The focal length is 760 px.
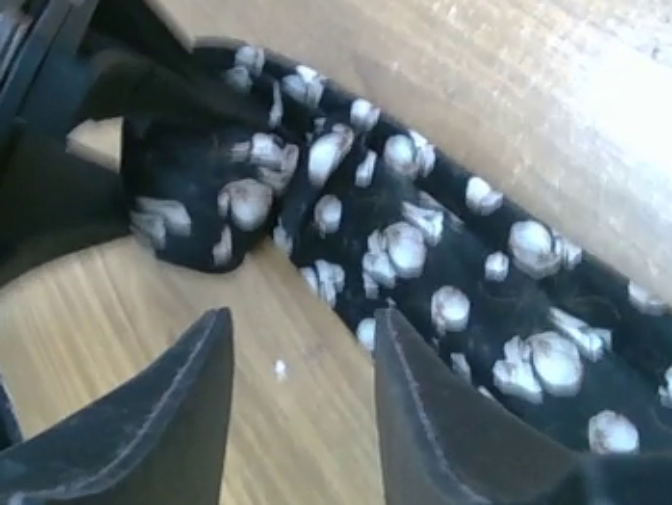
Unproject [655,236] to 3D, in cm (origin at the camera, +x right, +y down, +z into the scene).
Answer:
(8.6, -0.4, 20.2)

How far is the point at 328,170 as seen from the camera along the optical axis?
25.9 cm

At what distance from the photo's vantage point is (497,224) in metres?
0.23

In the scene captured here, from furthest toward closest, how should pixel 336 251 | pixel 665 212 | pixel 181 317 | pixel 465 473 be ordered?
pixel 181 317 > pixel 336 251 > pixel 665 212 > pixel 465 473

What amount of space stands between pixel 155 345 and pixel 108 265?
5.4 cm

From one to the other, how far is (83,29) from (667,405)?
17.3 centimetres

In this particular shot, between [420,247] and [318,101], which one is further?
[318,101]

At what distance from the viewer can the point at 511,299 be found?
0.717 ft

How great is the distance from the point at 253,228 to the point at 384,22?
9.0 cm

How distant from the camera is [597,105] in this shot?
0.22 meters

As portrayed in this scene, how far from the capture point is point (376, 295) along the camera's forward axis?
24.5 cm

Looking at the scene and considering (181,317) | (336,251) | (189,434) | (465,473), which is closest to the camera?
(465,473)

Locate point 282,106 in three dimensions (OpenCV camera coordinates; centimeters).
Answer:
(-1.9, -5.3, 27.2)

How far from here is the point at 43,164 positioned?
248 millimetres

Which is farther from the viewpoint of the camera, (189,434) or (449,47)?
(449,47)

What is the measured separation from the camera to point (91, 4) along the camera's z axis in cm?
20.1

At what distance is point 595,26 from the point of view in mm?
223

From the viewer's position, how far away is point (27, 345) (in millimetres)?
384

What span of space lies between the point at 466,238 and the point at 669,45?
0.08 metres

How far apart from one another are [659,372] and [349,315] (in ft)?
0.33

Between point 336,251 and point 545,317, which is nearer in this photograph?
point 545,317

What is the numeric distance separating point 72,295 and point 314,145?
0.563ft

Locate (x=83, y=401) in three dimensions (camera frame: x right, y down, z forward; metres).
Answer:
(-0.116, 0.068, 0.347)
